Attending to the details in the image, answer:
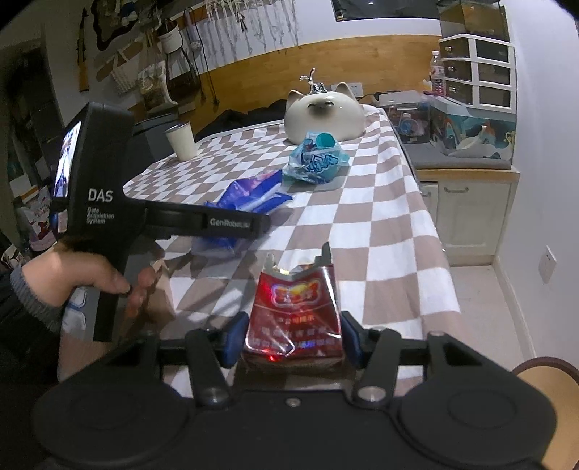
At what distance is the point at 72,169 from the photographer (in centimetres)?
9.8

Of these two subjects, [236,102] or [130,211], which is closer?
[130,211]

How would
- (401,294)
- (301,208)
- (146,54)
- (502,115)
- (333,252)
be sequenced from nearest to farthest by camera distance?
(401,294)
(333,252)
(301,208)
(502,115)
(146,54)

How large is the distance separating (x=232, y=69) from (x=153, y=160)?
28.39 inches

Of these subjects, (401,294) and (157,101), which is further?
(157,101)

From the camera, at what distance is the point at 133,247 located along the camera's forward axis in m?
0.160

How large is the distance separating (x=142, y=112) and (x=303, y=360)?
2098 millimetres

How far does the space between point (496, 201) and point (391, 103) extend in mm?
615

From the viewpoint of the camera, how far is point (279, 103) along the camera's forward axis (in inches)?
52.11

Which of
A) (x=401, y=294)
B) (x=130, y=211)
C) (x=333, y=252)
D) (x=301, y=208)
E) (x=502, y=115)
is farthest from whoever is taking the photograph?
(x=502, y=115)

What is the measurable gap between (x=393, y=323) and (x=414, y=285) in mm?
34

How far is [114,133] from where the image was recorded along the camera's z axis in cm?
11.1

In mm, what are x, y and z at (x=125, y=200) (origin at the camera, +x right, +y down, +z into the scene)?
(-96, -28, 128)

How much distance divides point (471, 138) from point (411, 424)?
111.0cm

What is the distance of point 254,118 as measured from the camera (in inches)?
47.59

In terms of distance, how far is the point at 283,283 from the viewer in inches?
5.91

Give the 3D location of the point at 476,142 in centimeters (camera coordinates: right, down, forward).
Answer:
(69.9, -42.1, 81.2)

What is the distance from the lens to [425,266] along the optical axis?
182mm

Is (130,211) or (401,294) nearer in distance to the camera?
(130,211)

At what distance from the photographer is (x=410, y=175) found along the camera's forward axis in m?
0.299

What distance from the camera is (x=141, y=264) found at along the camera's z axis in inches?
6.64

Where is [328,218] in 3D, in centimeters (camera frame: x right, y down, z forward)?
(3.4, -3.4, 28.0)

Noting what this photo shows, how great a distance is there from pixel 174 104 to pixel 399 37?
4.616 feet
